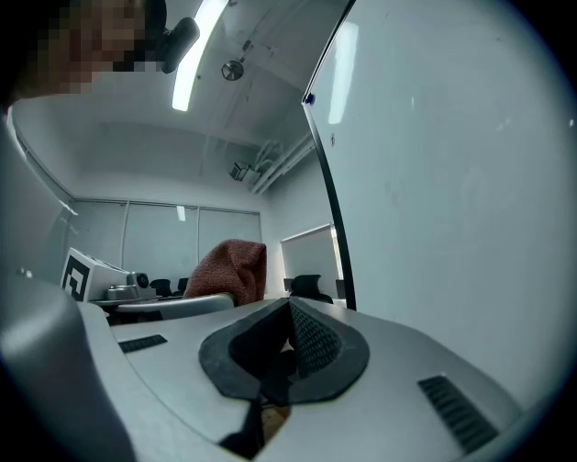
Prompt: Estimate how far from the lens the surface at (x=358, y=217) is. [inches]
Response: Approximately 7.2 inches.

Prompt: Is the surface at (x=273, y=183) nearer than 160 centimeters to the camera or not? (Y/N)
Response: N.

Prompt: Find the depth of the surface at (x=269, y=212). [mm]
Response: The surface at (x=269, y=212) sits about 2896 millimeters away.

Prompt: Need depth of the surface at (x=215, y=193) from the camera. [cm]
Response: 230.0 centimeters from the camera.

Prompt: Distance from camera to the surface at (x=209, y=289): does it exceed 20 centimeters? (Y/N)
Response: N.

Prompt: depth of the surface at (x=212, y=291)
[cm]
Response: Roughly 11.6 centimeters.

